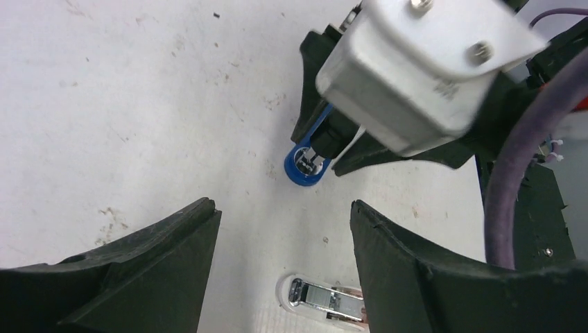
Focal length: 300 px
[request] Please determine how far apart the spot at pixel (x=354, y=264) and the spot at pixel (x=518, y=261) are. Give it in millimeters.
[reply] 207 mm.
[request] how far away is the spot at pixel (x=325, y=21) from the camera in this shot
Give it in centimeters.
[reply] 38.6 cm.
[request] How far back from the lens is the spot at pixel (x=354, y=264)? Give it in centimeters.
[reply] 25.7 cm.
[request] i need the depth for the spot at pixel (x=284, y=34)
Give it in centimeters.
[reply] 34.8 cm.
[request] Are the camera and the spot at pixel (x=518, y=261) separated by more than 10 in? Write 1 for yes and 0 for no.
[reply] 1
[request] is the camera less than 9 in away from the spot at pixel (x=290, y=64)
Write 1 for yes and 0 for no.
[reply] 0
